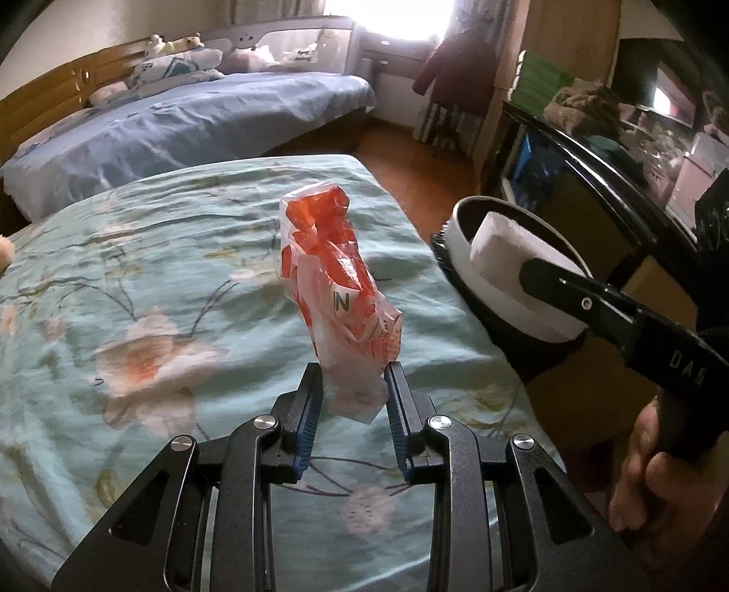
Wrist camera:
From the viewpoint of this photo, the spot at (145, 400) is 14 centimetres away.
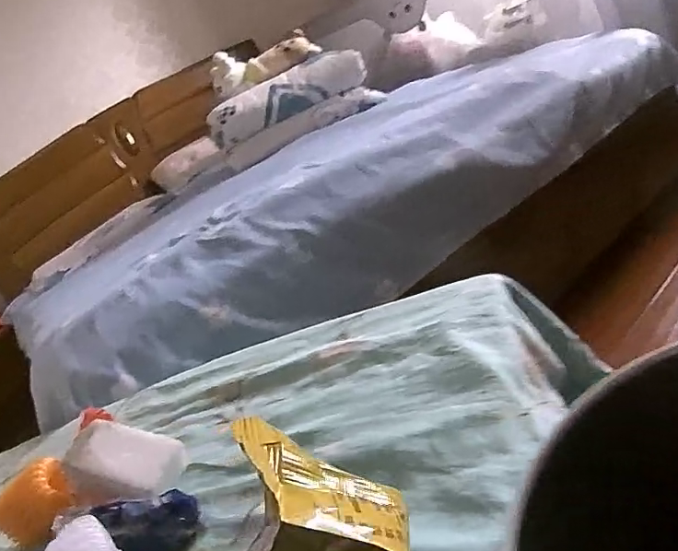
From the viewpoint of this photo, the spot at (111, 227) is 227 centimetres away.
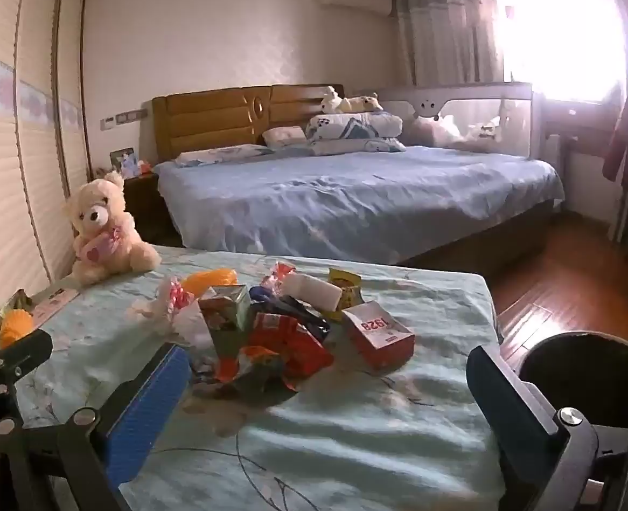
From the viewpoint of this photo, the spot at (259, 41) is 247 centimetres away.
